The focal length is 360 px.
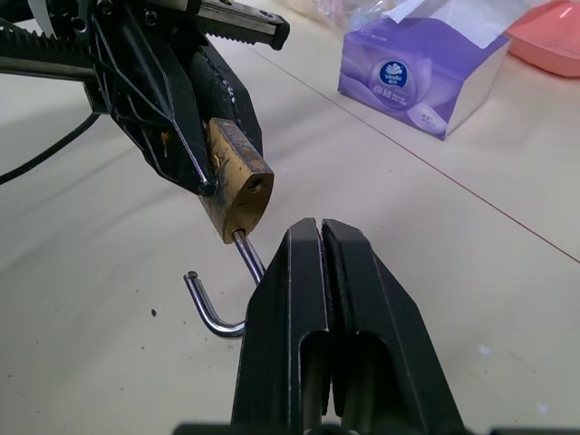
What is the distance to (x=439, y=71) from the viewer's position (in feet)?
0.911

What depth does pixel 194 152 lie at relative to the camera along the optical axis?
0.094 meters

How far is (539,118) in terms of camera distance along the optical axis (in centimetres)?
31.3

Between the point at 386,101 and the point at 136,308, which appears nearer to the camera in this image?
the point at 136,308

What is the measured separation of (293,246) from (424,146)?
0.835ft

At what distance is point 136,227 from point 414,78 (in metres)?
0.243

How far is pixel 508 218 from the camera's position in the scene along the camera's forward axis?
0.797ft

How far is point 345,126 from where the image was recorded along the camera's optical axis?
32.3 cm

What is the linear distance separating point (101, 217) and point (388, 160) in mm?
222

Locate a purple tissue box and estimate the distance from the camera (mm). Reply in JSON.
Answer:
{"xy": [426, 68], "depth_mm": 282}

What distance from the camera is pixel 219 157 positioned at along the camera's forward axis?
0.310 feet

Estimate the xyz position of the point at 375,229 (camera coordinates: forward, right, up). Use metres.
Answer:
(0.241, 0.061, -0.008)

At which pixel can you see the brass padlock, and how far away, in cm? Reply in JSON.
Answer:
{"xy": [238, 188], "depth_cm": 8.8}

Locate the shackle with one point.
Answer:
[205,310]

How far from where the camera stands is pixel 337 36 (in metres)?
0.417

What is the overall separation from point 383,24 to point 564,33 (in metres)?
0.199

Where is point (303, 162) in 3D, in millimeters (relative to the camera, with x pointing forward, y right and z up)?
(292, 14, 44)

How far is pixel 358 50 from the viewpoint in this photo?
313 millimetres

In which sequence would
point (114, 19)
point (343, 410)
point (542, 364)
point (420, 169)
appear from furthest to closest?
point (420, 169), point (542, 364), point (114, 19), point (343, 410)

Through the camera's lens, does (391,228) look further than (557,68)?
No
